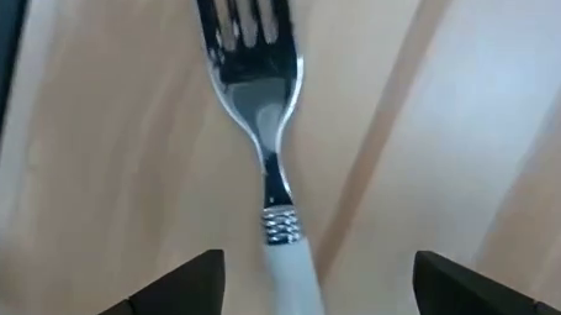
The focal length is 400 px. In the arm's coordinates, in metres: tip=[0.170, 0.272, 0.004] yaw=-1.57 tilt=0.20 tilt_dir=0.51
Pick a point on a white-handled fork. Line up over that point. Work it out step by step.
White-handled fork: pixel (258, 68)
Going straight down, the gripper lands at: (322, 260)
Error right in the image ~ -0.018 m
Error up in the image ~ 0.053 m
Image right, in the arm's axes = (cos(yaw), sin(yaw)) = (cos(-1.57), sin(-1.57)) = (0.001, -1.000)
Image up, in the arm's axes = (-sin(yaw), cos(yaw)) = (1.000, 0.001)
Move = error right * image right + error up * image up = -0.018 * (0.001, -1.000) + 0.053 * (1.000, 0.001) = (0.053, 0.018) m
New position = tip + move = (0.170, 0.272) + (0.053, 0.018) = (0.223, 0.290) m
Distance to move = sqrt(0.053**2 + 0.018**2) = 0.056 m
Lined up before the move (within 0.02 m)? 0.056 >= 0.02, so no
